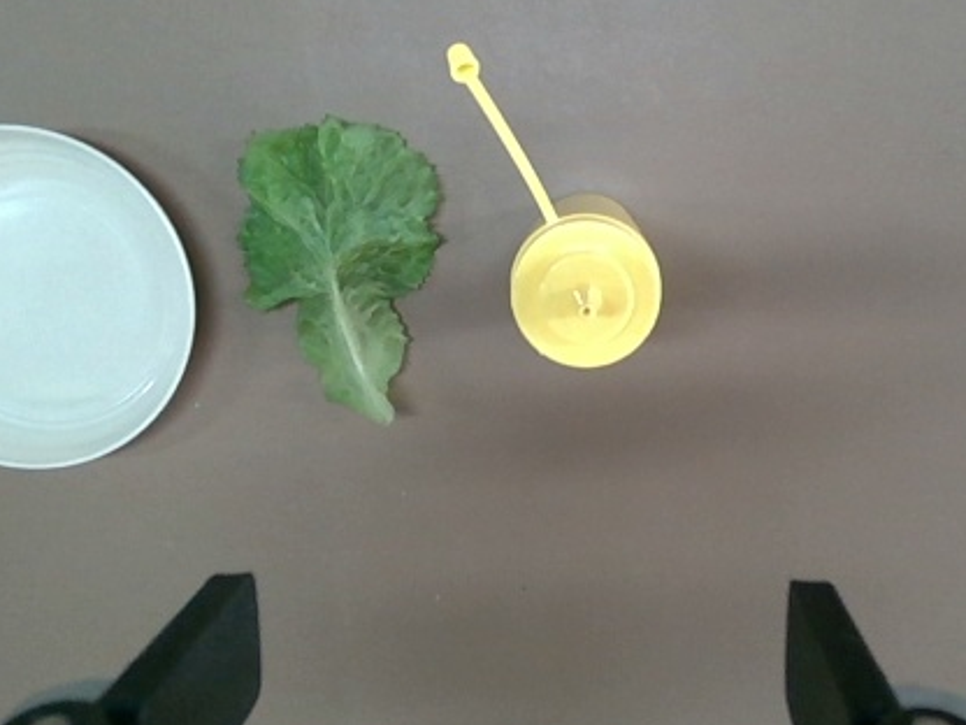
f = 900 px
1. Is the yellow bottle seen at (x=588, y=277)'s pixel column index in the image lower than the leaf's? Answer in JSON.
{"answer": "no"}
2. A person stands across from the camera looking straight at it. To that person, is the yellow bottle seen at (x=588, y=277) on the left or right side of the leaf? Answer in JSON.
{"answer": "left"}
